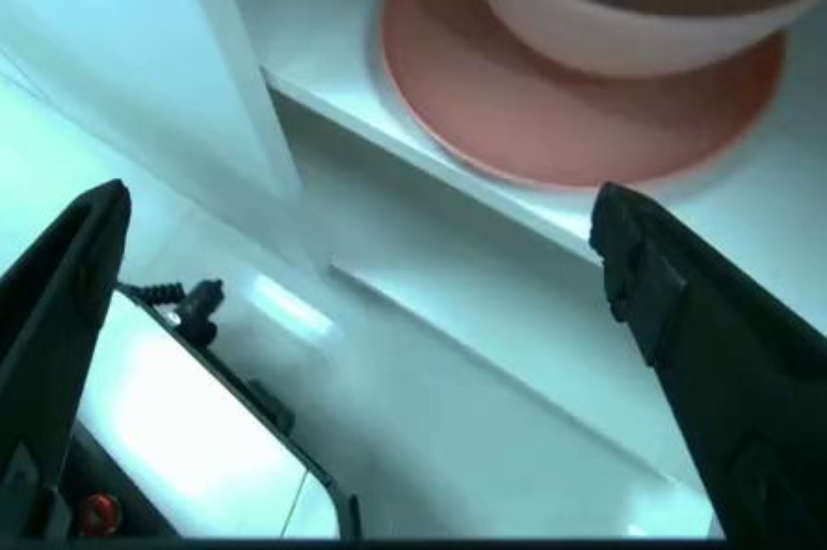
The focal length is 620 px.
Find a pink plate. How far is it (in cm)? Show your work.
Position in the image: (558, 129)
Endpoints: (383, 16), (736, 139)
Size in pixels = √((736 − 383)² + (139 − 16)²) = 374 px
Real size ≈ 15.1 cm
Distance = focal length × real size ÷ size in pixels = 620 × 15.1 ÷ 374 = 25.0 cm
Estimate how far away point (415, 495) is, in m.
0.587
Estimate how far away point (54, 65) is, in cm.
48.4
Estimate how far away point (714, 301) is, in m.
0.093
